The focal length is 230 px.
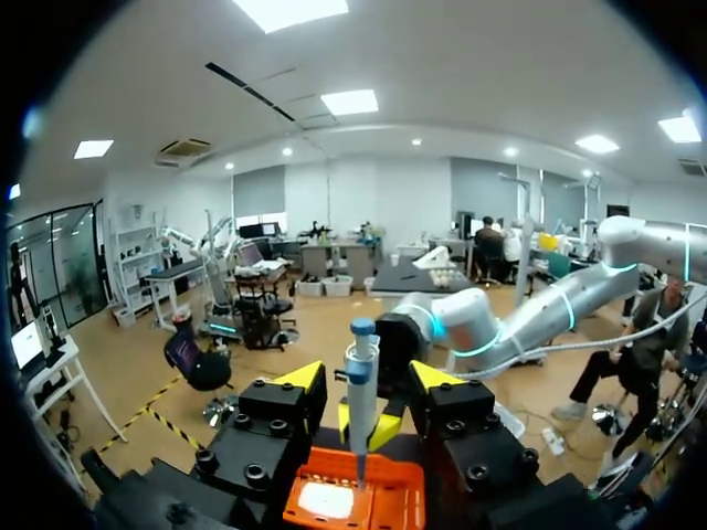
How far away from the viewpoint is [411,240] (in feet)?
16.073

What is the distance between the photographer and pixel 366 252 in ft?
11.929

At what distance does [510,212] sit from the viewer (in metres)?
4.508

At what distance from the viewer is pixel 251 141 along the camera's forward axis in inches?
121.20

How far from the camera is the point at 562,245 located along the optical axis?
106.82 inches

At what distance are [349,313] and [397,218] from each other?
2.646 meters

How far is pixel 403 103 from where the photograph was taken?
2.272 meters

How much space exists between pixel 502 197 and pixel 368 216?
10.191 ft

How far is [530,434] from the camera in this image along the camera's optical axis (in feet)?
3.119

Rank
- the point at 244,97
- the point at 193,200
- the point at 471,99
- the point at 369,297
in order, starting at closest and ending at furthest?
the point at 244,97
the point at 471,99
the point at 369,297
the point at 193,200

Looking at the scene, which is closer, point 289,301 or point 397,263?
point 397,263

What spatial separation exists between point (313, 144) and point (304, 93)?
5.638 feet

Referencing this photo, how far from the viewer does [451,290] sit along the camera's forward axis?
144.4cm

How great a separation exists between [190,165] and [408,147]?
423.1 cm

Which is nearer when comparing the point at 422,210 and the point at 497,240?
the point at 497,240

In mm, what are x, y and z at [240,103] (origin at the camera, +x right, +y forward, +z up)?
(-1379, 1784, 1919)

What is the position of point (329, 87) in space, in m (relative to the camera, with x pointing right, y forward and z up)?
(-0.369, 1.845, 1.977)
